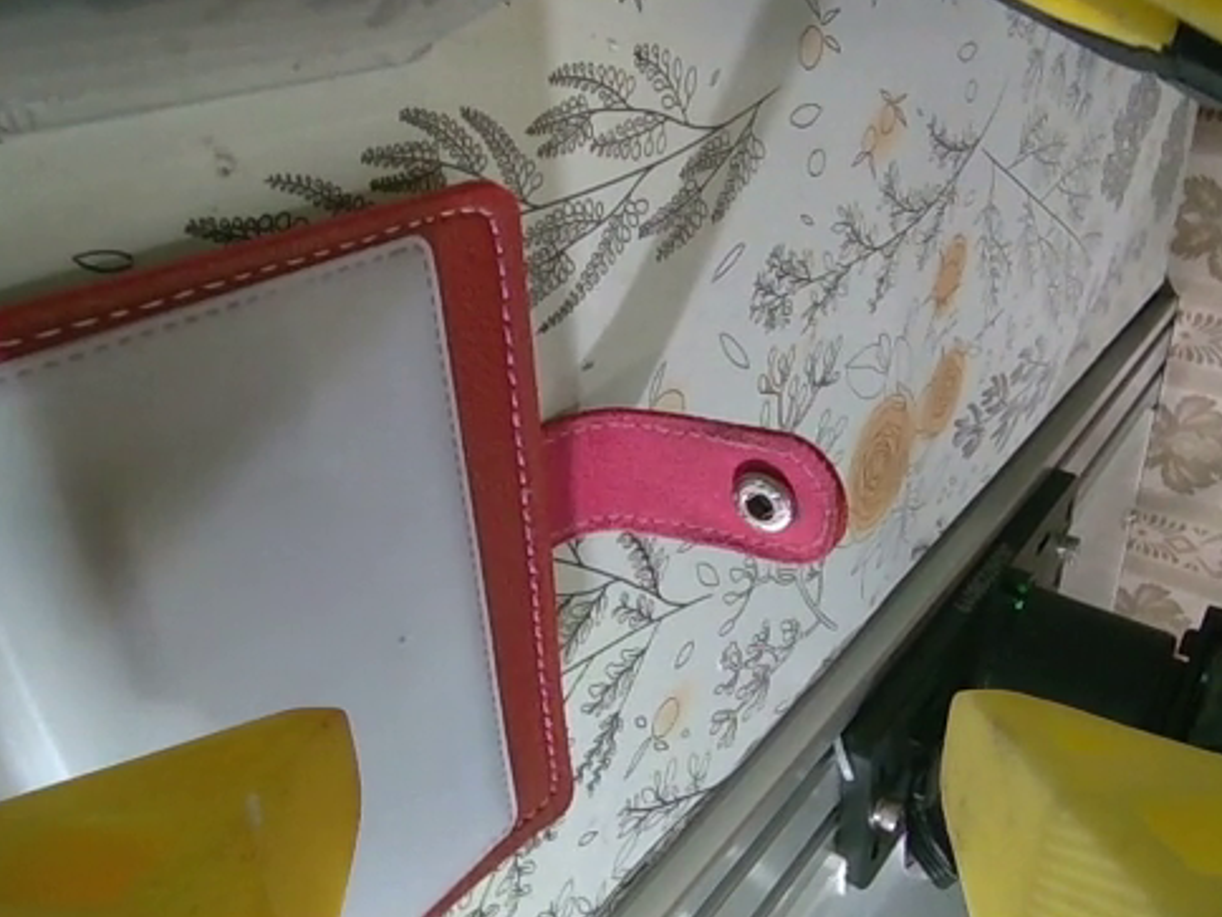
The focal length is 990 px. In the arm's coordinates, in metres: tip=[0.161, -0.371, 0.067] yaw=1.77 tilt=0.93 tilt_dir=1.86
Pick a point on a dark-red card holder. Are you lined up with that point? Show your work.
Dark-red card holder: at (198, 514)
Where the gripper would land, going straight down: (363, 601)
Offset right in the image ≈ -0.017 m
Offset up in the image ≈ 0.020 m
Image right, in the arm's axes = (cos(yaw), sin(yaw)) = (cos(1.77), sin(1.77)) = (-0.198, 0.980)
Image up, in the arm's axes = (-sin(yaw), cos(yaw)) = (-0.980, -0.198)
Move = offset right × image right + offset up × image up = -0.017 × (-0.198, 0.980) + 0.020 × (-0.980, -0.198) = (-0.016, -0.021) m
New position = tip + move = (0.161, -0.371) + (-0.016, -0.021) = (0.145, -0.392) m
Distance to move = √((-0.016)² + (-0.021)²) = 0.026 m
Lined up (within 0.02 m)? 0.026 ≥ 0.02, so no
